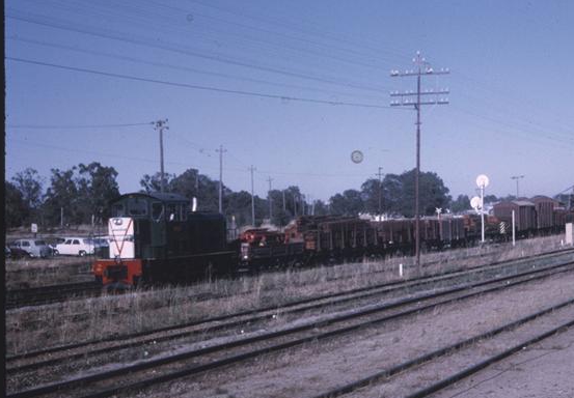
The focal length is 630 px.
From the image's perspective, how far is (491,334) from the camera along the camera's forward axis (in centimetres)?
1219

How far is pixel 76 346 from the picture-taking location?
1258 centimetres

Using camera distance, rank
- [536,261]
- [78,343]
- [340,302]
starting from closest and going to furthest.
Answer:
[78,343]
[340,302]
[536,261]

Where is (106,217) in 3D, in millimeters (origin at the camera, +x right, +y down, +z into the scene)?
(-6200, 642, 22193)

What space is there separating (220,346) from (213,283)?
10732 millimetres

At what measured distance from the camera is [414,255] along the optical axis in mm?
35695

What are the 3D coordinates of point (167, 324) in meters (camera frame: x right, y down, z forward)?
(-2.83, 3.01, 15.12)

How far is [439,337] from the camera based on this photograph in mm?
12297

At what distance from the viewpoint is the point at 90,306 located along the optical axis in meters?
17.4

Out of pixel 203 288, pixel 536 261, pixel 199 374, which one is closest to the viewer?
pixel 199 374

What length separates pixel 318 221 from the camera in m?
32.5

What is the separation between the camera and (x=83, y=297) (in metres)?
19.4

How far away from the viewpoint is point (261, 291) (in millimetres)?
20877

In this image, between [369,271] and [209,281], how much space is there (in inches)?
312

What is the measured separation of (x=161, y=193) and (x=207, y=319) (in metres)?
7.63

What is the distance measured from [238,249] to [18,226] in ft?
160

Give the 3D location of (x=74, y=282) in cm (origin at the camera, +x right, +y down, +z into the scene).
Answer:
(-838, 332, 2545)

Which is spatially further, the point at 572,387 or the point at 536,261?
the point at 536,261

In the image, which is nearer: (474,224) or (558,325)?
(558,325)

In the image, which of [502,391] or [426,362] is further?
[426,362]

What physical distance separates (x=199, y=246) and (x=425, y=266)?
11.2 m

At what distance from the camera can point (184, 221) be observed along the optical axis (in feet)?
71.5

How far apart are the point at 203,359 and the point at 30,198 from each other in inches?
2723
